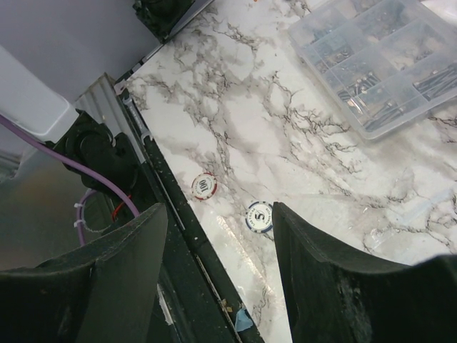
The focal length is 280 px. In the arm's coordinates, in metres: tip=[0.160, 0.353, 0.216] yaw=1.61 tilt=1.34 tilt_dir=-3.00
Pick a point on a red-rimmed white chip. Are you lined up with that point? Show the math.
Red-rimmed white chip: pixel (205, 182)
Spot straight below the gripper: (296, 260)
Offset right in the image ≈ -0.118 m
Offset up in the image ≈ 0.115 m
Image right, in the arm's axes = (cos(yaw), sin(yaw)) = (cos(1.61), sin(1.61)) = (-0.039, 0.999)
Image up, in the arm's axes = (-sin(yaw), cos(yaw)) = (-0.999, -0.039)
Move = offset right × image right + offset up × image up = -0.118 × (-0.039, 0.999) + 0.115 × (-0.999, -0.039) = (-0.110, -0.122) m
Goal = tip + move = (0.160, 0.353) + (-0.110, -0.122) = (0.050, 0.231) m
Distance to move = √((-0.110)² + (-0.122)²) = 0.164 m
Lined up (within 0.02 m)? 0.164 ≥ 0.02, so no
